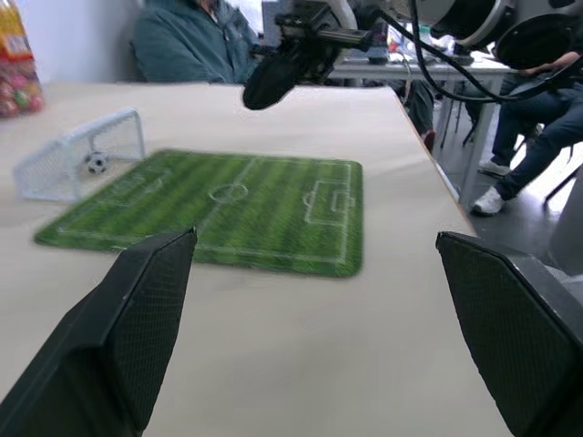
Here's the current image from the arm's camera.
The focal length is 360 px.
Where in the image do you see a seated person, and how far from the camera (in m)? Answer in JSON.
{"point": [196, 46], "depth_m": 1.081}

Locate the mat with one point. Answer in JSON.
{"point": [238, 205]}

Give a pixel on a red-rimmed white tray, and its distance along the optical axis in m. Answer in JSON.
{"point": null, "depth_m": null}

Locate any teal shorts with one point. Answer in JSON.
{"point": null}

